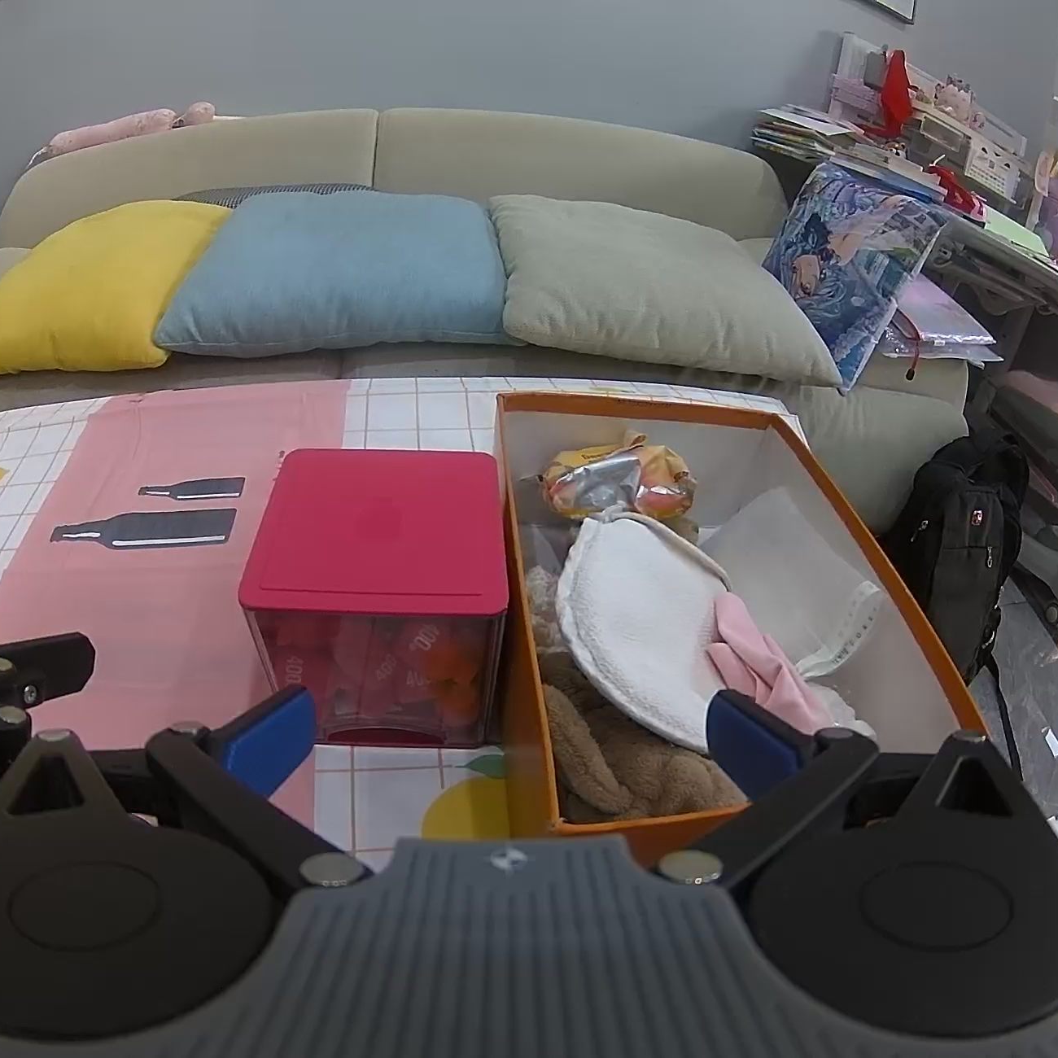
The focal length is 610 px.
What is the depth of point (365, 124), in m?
1.046
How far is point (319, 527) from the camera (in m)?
0.278
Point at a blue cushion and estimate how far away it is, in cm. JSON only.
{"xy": [343, 269], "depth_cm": 62.7}
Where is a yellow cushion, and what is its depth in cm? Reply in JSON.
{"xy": [90, 291], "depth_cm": 57.7}
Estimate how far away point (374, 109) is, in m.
1.130
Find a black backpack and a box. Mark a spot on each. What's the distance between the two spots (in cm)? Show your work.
Black backpack: at (954, 541), depth ≈ 73.9 cm
Box: at (375, 589), depth ≈ 25.5 cm
Gap across the image ≈ 71.4 cm
Depth gap = 73.9 - 25.5 = 48.4 cm
Total distance = sqrt(gap across the image^2 + depth gap^2) = sqrt(71.4^2 + 48.4^2) = 86.3 cm
